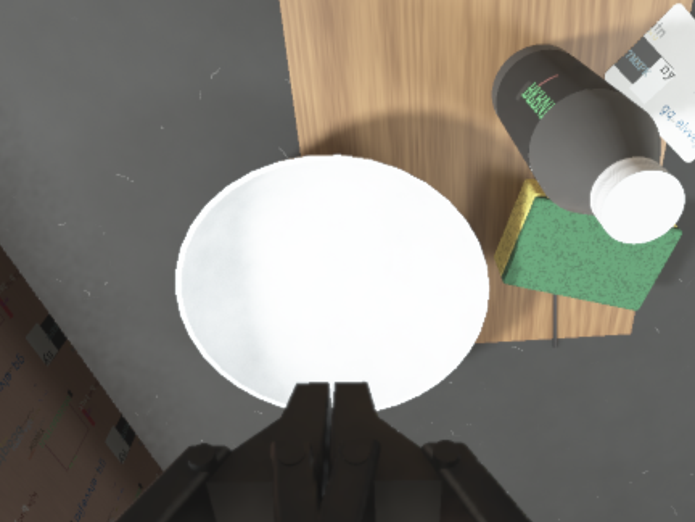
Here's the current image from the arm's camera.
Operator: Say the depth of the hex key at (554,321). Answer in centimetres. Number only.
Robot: 43.7
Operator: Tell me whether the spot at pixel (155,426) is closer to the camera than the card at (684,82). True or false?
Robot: false
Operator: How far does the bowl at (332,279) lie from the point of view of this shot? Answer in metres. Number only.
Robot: 0.421
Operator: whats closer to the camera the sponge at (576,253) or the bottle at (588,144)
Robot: bottle
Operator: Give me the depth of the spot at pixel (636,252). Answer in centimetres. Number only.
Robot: 37.0
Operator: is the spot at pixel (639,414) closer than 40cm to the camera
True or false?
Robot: false
